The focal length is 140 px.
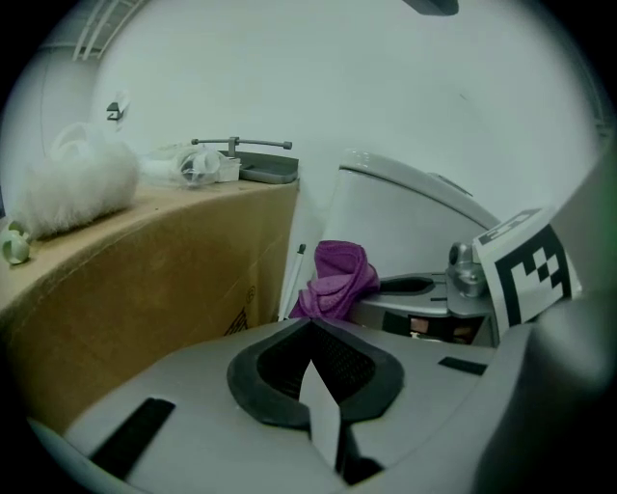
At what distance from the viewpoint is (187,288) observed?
103 mm

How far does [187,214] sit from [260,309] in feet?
0.996

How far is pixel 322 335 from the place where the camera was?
89 mm

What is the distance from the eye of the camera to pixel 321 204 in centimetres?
38.9

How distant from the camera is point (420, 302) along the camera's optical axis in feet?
0.295

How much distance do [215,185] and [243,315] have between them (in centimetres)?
22.3

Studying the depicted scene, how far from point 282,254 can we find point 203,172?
0.287 m

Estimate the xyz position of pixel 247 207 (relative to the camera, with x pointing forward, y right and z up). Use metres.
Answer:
(0.165, -0.074, 0.046)

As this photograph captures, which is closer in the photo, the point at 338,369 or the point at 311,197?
the point at 338,369

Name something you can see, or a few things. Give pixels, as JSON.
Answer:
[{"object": "cloth", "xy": [337, 281]}]

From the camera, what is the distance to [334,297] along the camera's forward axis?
0.130 metres

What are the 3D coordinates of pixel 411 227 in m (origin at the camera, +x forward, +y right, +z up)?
(0.166, 0.134, 0.024)

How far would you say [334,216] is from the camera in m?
0.192

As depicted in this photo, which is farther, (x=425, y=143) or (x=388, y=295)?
(x=425, y=143)

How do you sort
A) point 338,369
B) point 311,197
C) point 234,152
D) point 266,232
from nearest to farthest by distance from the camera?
point 338,369
point 266,232
point 234,152
point 311,197

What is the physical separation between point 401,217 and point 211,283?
0.775 feet

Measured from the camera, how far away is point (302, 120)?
30.3 centimetres

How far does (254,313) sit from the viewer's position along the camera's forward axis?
0.292 m
